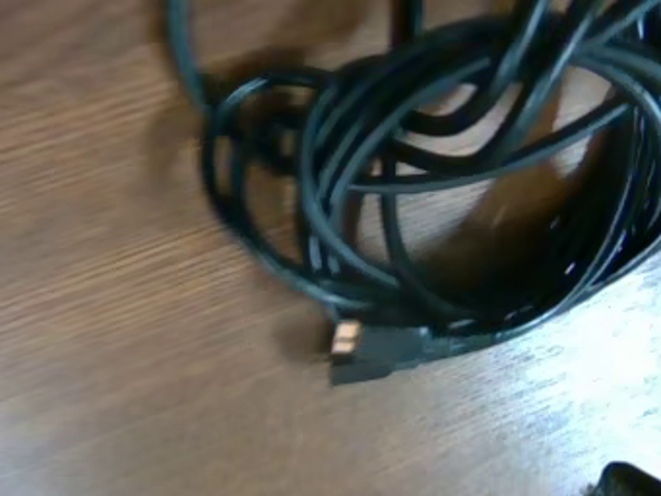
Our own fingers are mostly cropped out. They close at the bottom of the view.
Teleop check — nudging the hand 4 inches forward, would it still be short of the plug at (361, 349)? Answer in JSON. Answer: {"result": false}
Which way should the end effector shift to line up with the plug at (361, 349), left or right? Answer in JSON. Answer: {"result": "right"}
